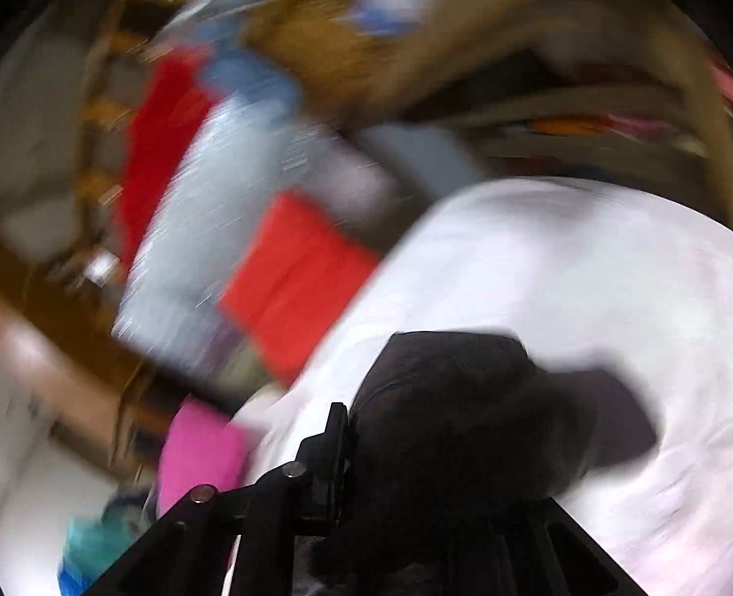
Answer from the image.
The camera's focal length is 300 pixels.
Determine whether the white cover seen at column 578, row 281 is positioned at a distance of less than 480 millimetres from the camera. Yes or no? yes
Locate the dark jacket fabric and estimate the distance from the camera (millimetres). column 480, row 418, 93 millimetres
